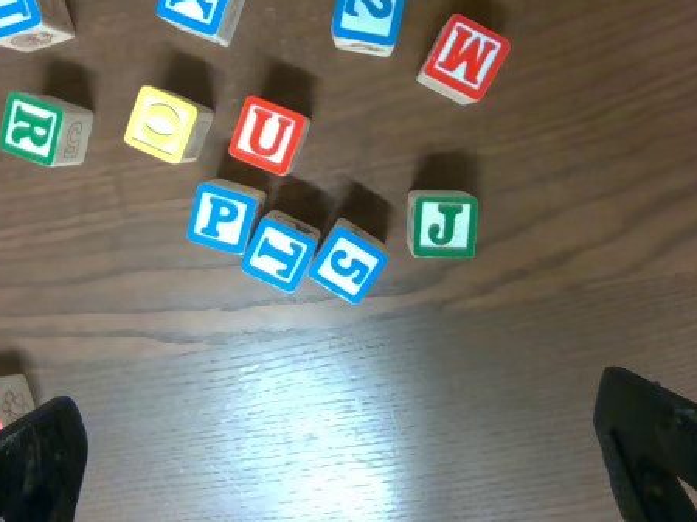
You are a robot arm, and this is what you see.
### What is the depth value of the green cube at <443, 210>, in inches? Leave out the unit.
9.5

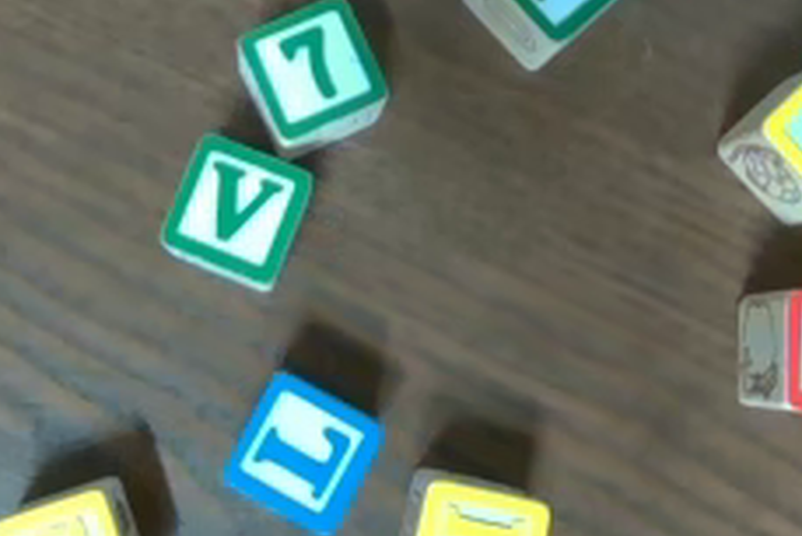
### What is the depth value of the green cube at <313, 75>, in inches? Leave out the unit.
11.2

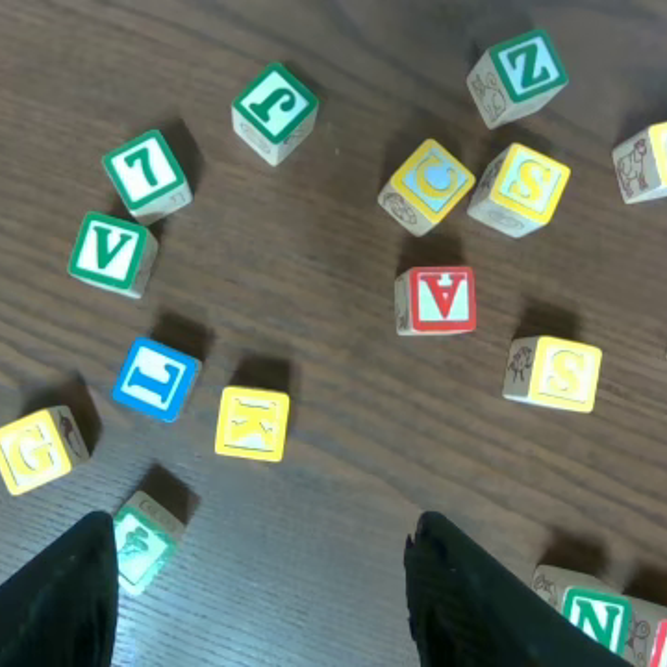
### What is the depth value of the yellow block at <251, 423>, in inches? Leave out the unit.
10.5

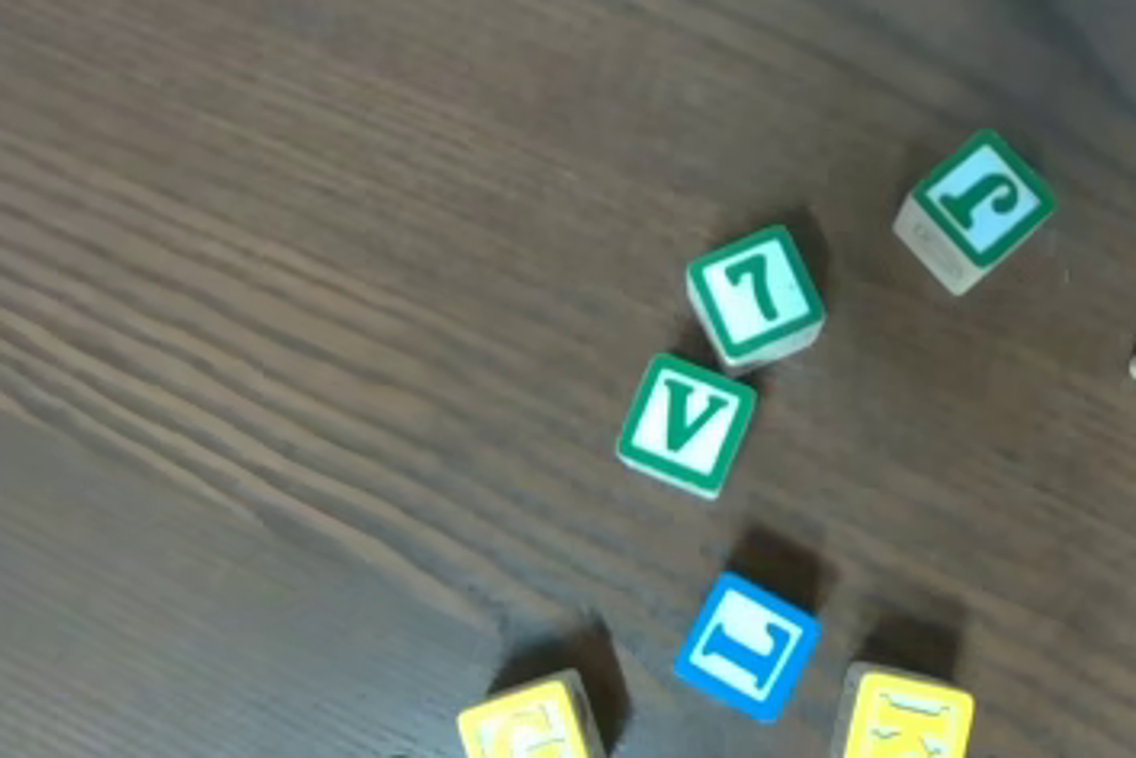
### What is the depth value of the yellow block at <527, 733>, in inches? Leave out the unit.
10.7

